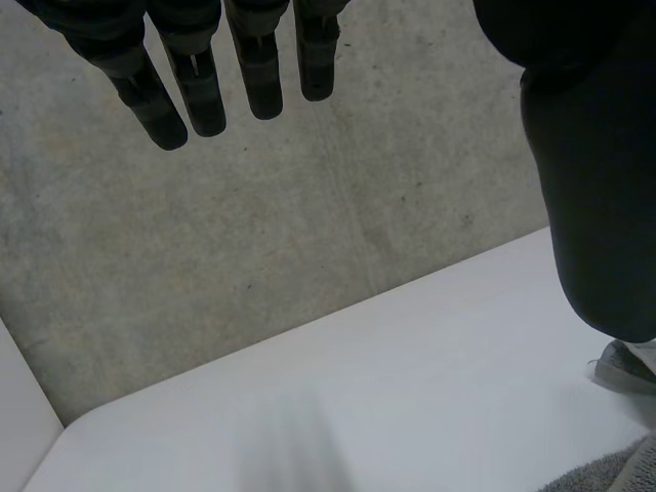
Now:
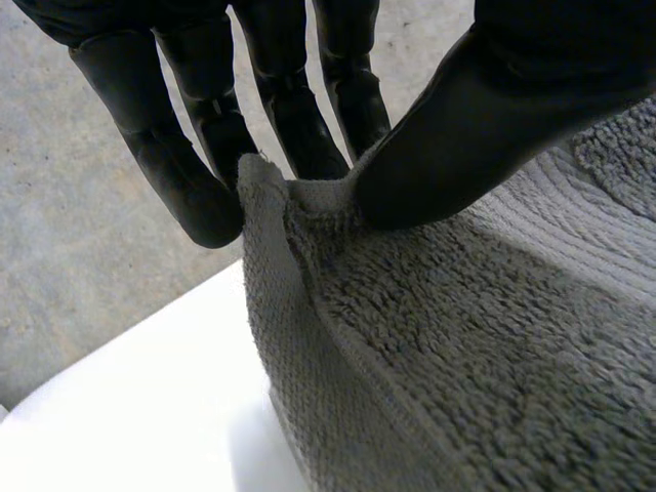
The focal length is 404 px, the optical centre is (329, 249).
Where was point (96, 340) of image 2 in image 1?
[132, 386]
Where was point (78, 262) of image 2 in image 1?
[132, 330]
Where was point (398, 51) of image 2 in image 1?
[408, 205]
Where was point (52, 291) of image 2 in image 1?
[110, 347]
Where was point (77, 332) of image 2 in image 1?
[120, 378]
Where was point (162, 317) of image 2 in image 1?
[181, 384]
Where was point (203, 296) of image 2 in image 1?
[212, 379]
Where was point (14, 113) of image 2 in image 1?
[113, 224]
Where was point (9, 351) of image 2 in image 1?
[73, 382]
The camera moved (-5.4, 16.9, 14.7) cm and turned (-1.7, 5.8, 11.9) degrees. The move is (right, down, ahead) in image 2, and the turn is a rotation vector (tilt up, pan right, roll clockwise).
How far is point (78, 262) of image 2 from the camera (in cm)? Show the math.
Match in image 1: (132, 330)
Lens distortion: small
Corrected for the turn = (132, 330) rotated by (1.7, -5.8, -11.9) degrees = (102, 367)
Disparity in y = 367 - 262 = 105 px
Pixels from centre = 367 - 249 = 118 px
Depth = (focal length · move down - pixels from centre · move ahead) / disparity = (404 · 16.9 - 118 · 14.7) / 105 = (6827.6 - 1734.6) / 105 = 5093 / 105 = 48.5 cm
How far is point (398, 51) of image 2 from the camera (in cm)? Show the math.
Match in image 1: (408, 205)
Lens distortion: small
Corrected for the turn = (408, 205) rotated by (1.7, -5.8, -11.9) degrees = (355, 183)
Disparity in y = 183 - 51 = 132 px
Pixels from centre = 183 - 249 = -66 px
Depth = (focal length · move down - pixels from centre · move ahead) / disparity = (404 · 16.9 - (-66) · 14.7) / 132 = (6827.6 - (-970.2)) / 132 = 7797.8 / 132 = 59.1 cm
